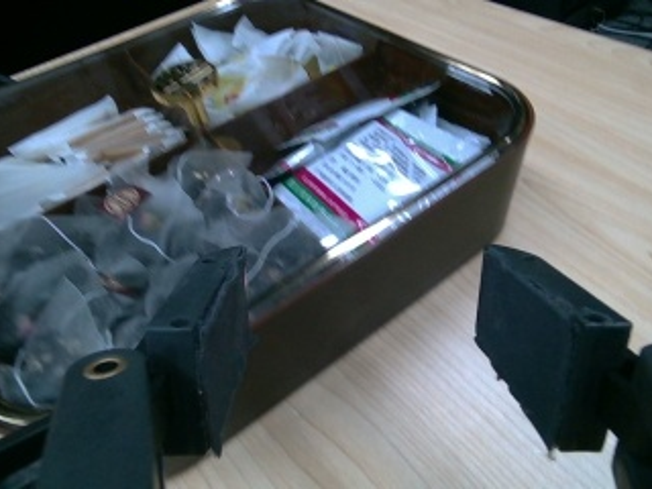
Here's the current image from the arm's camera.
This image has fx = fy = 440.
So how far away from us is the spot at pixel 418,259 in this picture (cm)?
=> 18.9cm
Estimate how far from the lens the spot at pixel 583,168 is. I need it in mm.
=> 263mm
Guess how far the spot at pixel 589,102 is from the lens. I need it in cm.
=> 30.3cm
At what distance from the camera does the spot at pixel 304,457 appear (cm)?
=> 17.5cm
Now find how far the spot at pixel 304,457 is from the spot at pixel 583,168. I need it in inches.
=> 8.9in
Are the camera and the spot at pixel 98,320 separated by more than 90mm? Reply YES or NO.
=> YES
